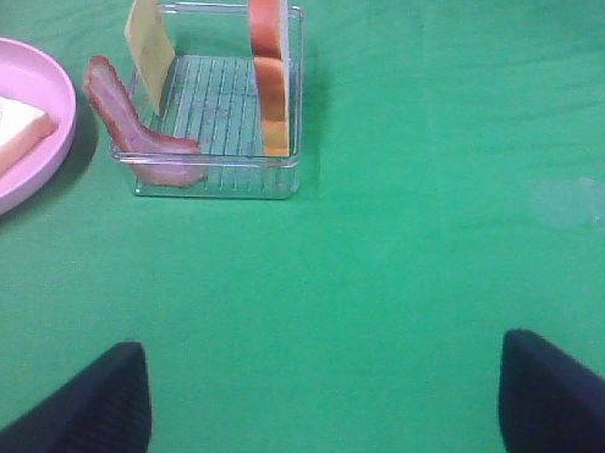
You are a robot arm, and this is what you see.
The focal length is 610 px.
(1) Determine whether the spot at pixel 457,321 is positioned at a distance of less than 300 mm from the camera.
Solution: No
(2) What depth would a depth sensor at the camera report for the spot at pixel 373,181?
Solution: 473 mm
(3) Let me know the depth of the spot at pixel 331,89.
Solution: 538 mm
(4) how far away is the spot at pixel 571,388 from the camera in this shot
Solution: 93 mm
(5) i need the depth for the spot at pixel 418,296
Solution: 409 mm
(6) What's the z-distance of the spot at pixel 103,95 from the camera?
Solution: 414 mm
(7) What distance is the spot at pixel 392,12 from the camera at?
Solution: 611 mm
